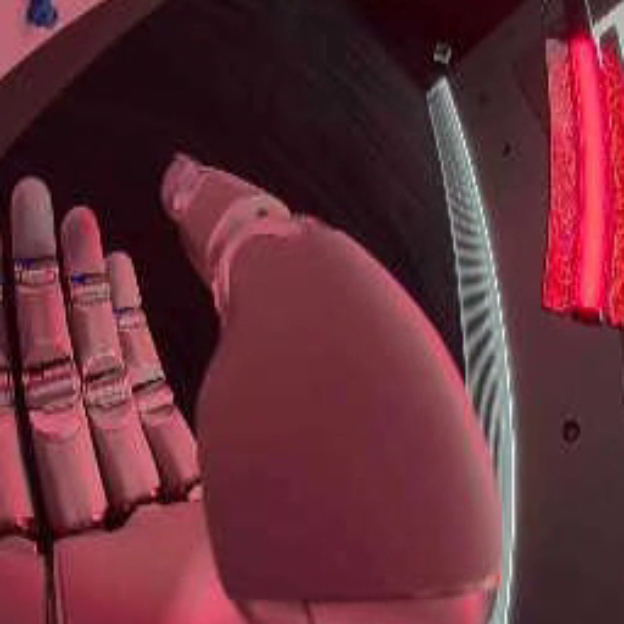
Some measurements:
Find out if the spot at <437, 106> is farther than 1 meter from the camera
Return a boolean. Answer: true
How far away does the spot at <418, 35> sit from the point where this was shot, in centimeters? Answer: Its depth is about 260.9 centimeters.
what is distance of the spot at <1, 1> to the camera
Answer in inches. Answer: 4.3 inches, roughly.
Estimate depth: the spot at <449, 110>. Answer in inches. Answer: The spot at <449, 110> sits about 100.6 inches away.
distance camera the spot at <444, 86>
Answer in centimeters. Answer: Close to 272.3 centimeters.
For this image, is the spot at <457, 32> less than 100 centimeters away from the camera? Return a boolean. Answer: false
